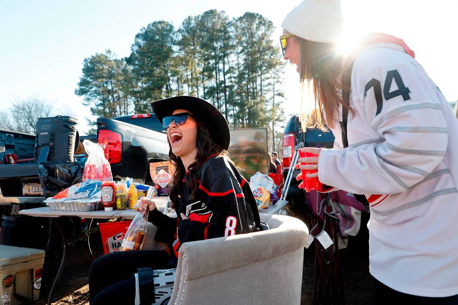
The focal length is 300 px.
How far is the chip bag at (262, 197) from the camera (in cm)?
285.2
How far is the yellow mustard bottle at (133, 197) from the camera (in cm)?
299.8
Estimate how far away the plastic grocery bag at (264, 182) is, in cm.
323.0
